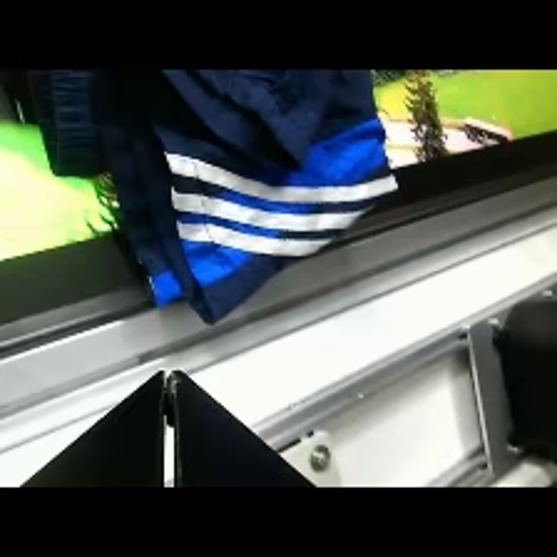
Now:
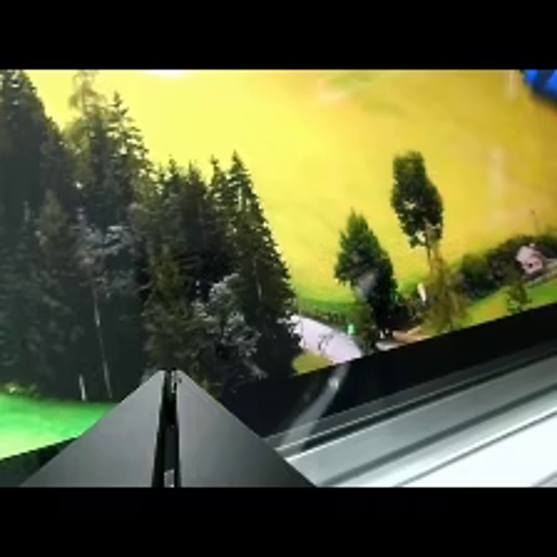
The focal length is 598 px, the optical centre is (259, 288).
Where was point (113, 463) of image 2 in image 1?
on the gripper
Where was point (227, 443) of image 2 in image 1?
on the gripper
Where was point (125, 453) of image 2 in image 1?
on the gripper
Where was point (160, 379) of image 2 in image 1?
on the gripper
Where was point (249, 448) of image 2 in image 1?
on the gripper
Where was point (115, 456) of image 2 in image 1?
on the gripper
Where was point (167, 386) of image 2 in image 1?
on the gripper
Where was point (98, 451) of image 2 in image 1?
on the gripper
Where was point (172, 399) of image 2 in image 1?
on the gripper
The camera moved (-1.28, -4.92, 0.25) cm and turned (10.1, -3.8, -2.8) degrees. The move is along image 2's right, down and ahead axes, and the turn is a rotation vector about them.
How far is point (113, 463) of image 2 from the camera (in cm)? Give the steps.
Same point in image 1: it moves with the camera, so can't triangulate
Depth by eye ~ 10.6 cm
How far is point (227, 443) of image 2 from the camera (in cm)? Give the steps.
Same point in image 1: it moves with the camera, so can't triangulate
Depth by eye ~ 11.5 cm
